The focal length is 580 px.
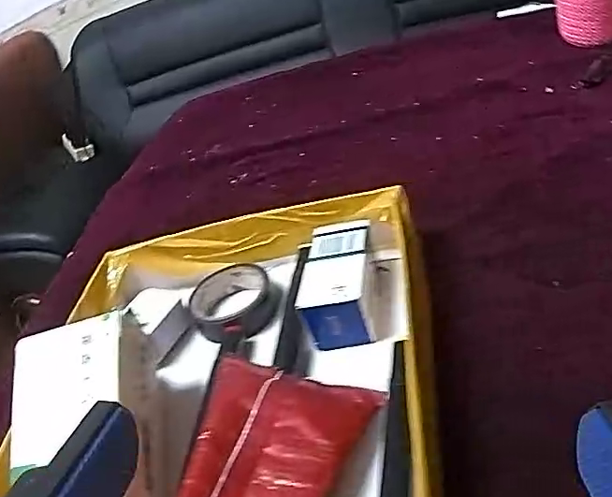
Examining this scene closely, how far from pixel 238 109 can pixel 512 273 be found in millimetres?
495

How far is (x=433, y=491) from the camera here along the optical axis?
7.92 inches

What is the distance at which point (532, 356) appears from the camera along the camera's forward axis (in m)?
0.27

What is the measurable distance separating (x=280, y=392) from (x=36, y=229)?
4.056 feet

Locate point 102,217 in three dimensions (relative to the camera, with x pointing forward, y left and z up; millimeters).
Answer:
(584, 216, 32)

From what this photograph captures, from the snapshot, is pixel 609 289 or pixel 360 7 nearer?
pixel 609 289

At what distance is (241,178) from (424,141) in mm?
179

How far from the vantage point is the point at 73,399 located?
26.3cm

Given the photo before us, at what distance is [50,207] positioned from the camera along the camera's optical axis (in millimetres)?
1380

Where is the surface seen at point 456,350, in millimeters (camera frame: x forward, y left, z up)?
(296, -79, -54)

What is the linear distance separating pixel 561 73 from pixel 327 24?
107.7cm

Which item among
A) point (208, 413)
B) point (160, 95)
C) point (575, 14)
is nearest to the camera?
point (208, 413)

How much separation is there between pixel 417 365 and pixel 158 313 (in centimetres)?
18.7

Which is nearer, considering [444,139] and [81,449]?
[81,449]

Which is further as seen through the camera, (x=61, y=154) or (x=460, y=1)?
(x=61, y=154)

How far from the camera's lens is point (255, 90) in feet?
2.54

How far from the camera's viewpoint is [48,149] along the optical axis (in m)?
1.70

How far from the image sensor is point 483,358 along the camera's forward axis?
0.28 meters

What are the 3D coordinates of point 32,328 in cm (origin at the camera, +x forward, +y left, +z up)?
(44.7, 23.3, -6.8)

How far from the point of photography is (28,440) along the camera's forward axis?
0.26 meters

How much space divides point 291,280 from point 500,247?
13.4 cm

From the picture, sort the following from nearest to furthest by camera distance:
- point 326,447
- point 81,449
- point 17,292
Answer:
point 81,449 → point 326,447 → point 17,292

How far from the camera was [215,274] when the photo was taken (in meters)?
0.39
